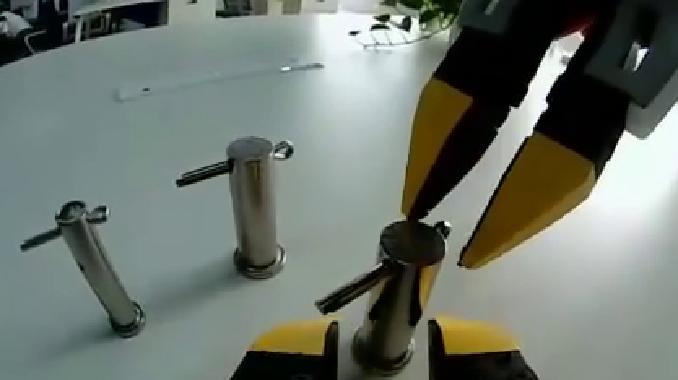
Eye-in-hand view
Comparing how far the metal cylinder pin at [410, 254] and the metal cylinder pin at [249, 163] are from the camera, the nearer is the metal cylinder pin at [410, 254].
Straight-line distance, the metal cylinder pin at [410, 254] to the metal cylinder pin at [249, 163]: 0.069 meters.
